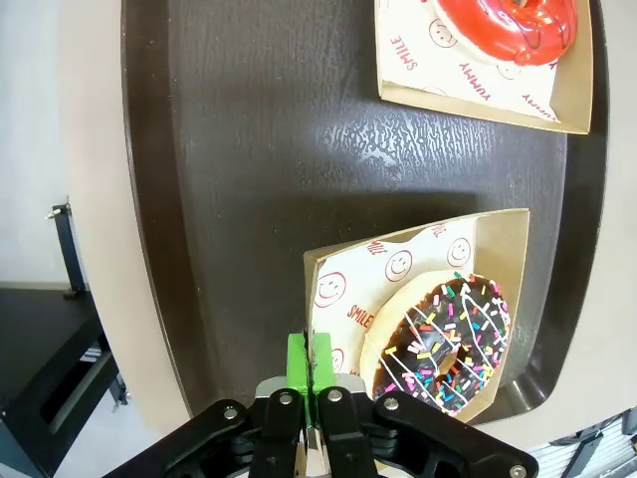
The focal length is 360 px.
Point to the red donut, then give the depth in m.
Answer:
[508, 24], 0.137 m

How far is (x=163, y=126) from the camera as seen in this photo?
0.185 meters

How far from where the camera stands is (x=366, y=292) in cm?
17.4

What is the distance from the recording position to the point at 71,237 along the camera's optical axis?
1.036 m

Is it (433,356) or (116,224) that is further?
(116,224)

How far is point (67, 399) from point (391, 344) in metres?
1.062

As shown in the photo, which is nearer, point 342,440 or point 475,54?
point 342,440

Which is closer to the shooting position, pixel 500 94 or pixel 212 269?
pixel 500 94

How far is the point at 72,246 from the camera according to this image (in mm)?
1041

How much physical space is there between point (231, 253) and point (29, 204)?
1.301 metres

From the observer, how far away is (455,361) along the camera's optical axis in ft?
0.584

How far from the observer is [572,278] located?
0.210 metres

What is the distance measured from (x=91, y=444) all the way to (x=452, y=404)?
203.6cm

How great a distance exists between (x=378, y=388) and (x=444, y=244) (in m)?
0.085

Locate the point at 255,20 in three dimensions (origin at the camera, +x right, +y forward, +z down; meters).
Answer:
(-0.035, 0.171, -0.123)

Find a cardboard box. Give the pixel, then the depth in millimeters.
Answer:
(498, 239), 193 millimeters

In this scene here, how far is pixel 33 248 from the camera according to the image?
3.520 feet

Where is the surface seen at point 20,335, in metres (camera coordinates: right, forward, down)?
(-0.903, 0.798, 0.278)

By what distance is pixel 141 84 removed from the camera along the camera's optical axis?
166 millimetres
